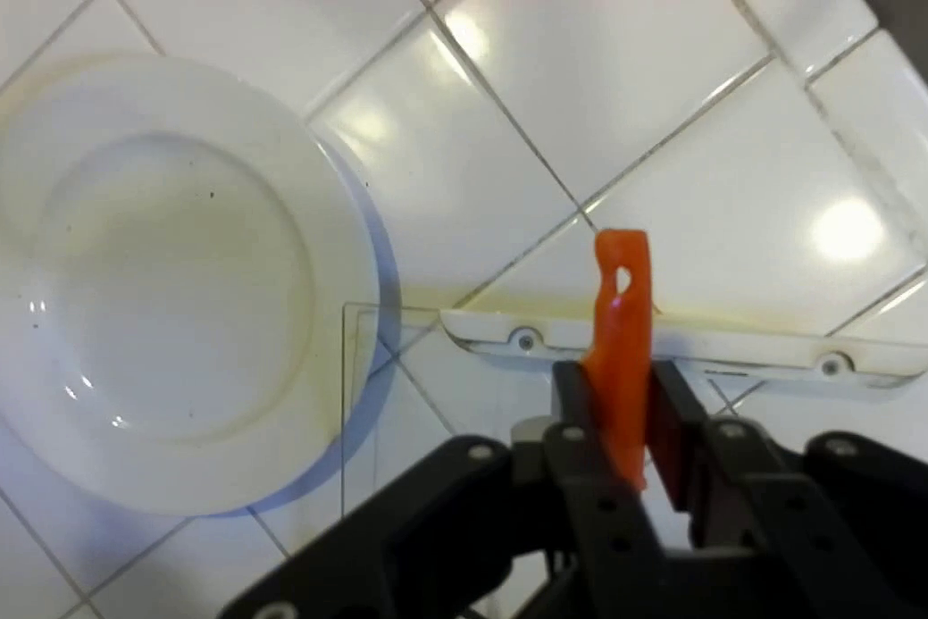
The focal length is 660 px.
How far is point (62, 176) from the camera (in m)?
0.309
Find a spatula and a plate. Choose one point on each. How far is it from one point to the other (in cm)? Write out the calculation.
Spatula: pixel (627, 308), depth ≈ 15.9 cm
Plate: pixel (174, 294), depth ≈ 31.7 cm
Gap across the image ≈ 18.9 cm
Depth gap = 31.7 - 15.9 = 15.8 cm
Distance = √(gap across the image² + depth gap²) = √(18.9² + 15.8²) = 24.6 cm
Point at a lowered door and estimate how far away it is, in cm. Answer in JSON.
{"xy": [824, 416], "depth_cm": 29.4}
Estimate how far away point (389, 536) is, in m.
0.098
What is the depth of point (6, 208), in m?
0.311
